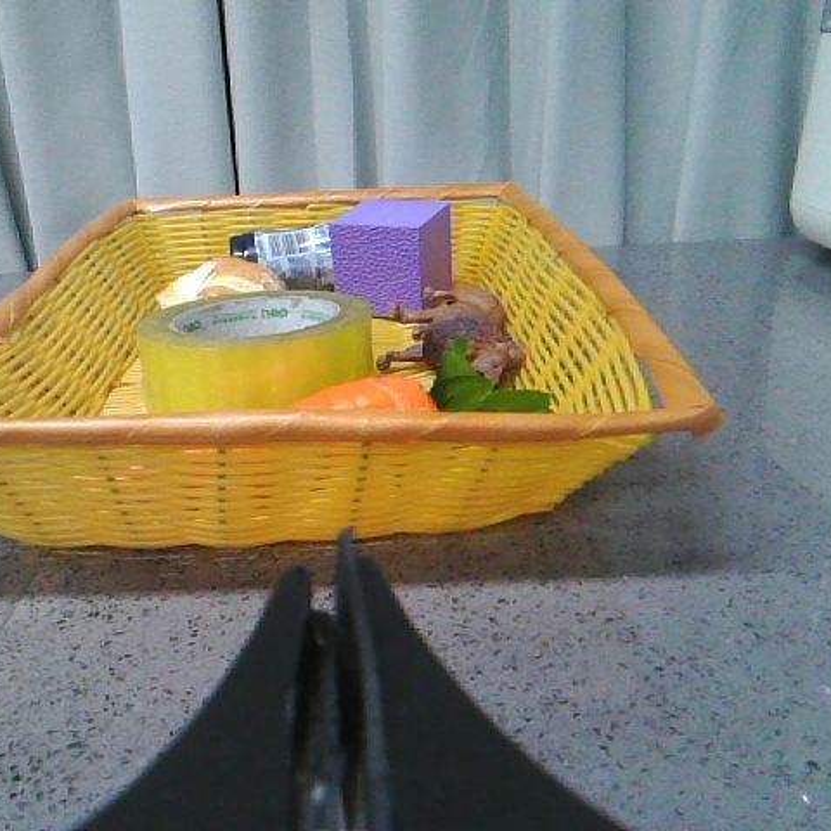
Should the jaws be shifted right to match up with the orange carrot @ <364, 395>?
yes
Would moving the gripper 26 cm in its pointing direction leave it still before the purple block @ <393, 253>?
yes
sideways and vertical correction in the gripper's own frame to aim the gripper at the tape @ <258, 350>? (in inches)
left: 1.1 in and down: 1.4 in
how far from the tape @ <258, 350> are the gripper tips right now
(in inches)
9.6 in
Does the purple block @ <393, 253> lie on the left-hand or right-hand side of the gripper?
right
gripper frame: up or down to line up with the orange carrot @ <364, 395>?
down
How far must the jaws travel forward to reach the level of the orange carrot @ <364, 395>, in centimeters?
21.0 cm
